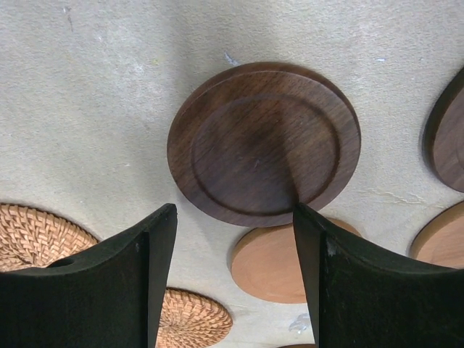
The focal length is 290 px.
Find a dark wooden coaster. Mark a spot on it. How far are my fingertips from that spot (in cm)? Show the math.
Where the fingertips would meet: at (234, 208), depth ≈ 15.0 cm
Dark wooden coaster: at (264, 139), depth ≈ 12.6 cm
Ahead = object depth - fingertip depth = 12.6 - 15.0 = -2.4 cm
Right of the fingertips ≈ 1.4 cm
Down from the fingertips ≈ -3.3 cm
Total distance = √(ahead² + right² + down²) = √((-2.4)² + 1.4² + (-3.3)²) = 4.3 cm
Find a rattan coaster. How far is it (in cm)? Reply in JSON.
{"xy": [36, 238], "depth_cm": 17.1}
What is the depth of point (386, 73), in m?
0.12
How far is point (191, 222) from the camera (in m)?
0.17
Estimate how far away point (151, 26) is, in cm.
10.4
